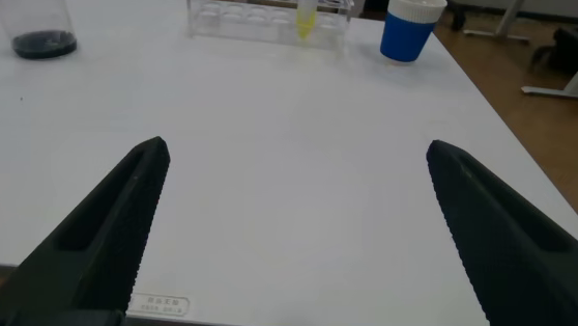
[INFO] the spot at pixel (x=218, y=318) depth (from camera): 21.3 cm
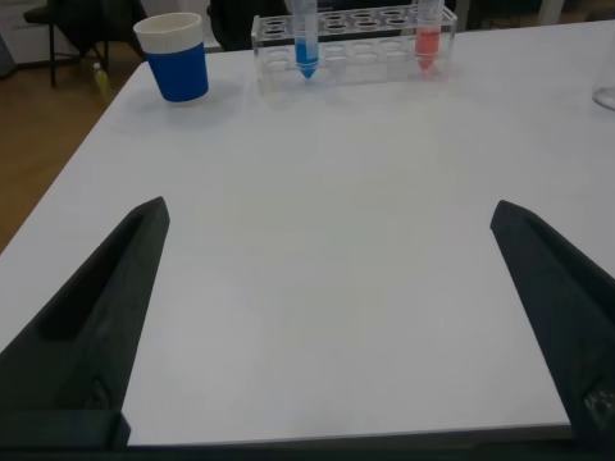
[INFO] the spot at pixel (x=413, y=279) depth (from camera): 28.7 cm
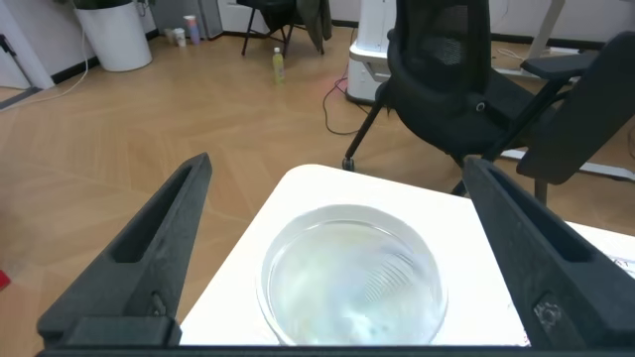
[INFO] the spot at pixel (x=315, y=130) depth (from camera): 163.9 cm
